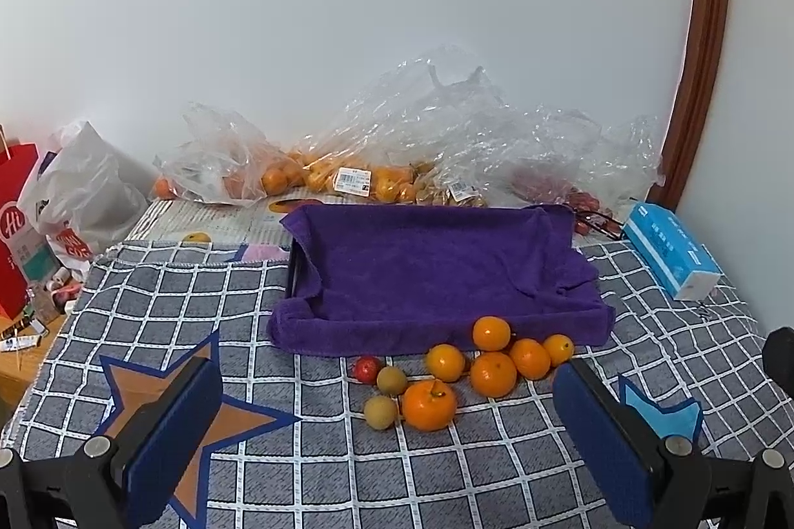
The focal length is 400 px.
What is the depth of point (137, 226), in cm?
49.5
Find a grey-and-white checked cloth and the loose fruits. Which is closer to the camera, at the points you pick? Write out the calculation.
Grey-and-white checked cloth: at (396, 510), depth ≈ 23.4 cm
Loose fruits: at (443, 361), depth ≈ 32.7 cm
Comparison: 23.4 < 32.7
Closer: grey-and-white checked cloth
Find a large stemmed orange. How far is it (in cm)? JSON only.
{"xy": [429, 404], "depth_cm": 28.3}
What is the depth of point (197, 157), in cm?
42.8
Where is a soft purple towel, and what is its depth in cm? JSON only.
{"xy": [434, 271], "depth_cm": 45.8}
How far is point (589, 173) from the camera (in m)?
0.61
